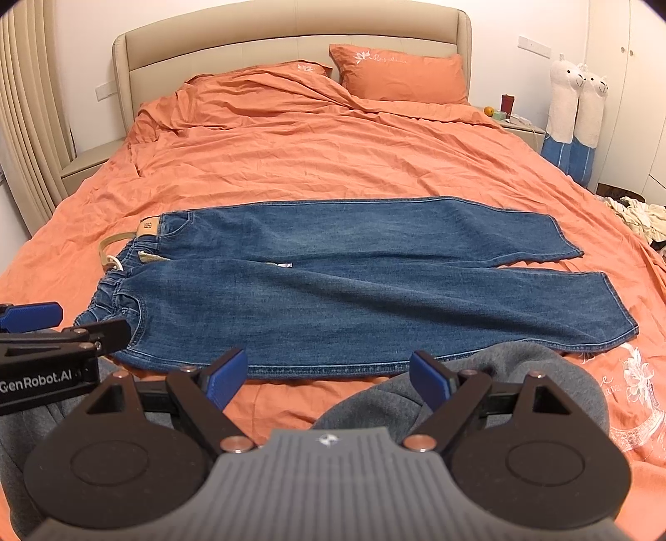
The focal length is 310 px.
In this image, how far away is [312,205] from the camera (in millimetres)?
613

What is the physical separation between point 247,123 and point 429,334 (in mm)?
1045

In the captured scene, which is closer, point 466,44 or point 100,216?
point 100,216

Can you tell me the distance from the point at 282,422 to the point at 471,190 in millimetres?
627

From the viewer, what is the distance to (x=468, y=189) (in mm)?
652

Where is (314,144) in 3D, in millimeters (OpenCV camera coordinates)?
(-51, -404, 863)

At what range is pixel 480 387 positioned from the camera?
8.0cm

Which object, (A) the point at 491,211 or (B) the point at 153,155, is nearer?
(A) the point at 491,211

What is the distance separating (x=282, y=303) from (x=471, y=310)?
9.95 inches

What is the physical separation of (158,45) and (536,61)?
7.640 ft

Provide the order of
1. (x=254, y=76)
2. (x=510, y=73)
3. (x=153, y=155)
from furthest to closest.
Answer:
(x=510, y=73), (x=254, y=76), (x=153, y=155)

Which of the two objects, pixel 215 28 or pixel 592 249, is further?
pixel 215 28

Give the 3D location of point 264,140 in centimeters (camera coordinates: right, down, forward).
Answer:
(-21.0, -44.4, 90.0)

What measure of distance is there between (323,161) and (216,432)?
0.773 metres

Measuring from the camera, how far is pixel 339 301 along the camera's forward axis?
0.413 meters

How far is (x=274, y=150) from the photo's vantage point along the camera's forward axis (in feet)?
2.660

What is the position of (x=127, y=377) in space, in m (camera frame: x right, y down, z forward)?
(-0.062, 0.030, 0.077)

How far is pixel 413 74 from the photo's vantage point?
3.875ft

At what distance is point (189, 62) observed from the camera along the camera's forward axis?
46.43 inches

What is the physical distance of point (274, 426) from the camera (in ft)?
1.018

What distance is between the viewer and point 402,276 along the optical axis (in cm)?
45.0

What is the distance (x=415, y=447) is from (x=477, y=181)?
77.4 centimetres

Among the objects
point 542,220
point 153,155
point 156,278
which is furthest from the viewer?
point 153,155
